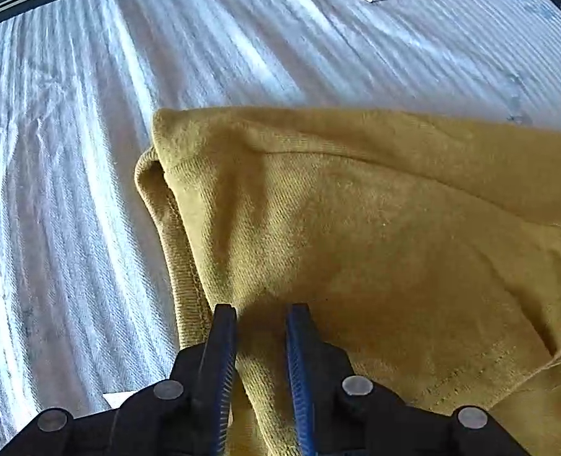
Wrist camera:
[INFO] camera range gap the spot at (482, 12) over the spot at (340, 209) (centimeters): 8.6
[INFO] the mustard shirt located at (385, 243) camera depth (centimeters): 13.0
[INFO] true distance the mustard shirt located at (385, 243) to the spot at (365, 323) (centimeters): 2.9
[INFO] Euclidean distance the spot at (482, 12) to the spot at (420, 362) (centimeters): 24.9
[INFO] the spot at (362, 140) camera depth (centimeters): 14.8
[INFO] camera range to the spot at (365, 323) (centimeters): 12.1
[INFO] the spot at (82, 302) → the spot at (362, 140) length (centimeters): 12.9
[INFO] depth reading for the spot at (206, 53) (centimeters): 18.7
